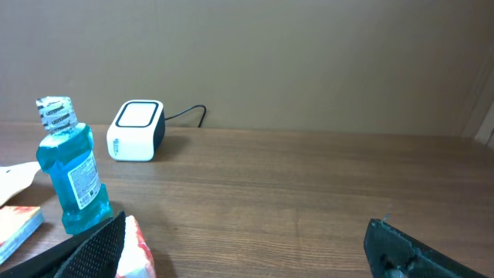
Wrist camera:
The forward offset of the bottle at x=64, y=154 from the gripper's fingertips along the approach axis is 16.9 centimetres.
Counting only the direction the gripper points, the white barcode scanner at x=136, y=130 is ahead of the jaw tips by 36.2 centimetres.
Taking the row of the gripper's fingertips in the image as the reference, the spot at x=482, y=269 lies below it.
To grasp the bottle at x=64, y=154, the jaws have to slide left.
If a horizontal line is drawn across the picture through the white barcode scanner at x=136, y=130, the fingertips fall below it.
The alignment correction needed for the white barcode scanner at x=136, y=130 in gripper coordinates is 20.7 centimetres left and 11.2 centimetres down.
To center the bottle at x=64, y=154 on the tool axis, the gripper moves 20.0 centimetres left and 5.9 centimetres down.
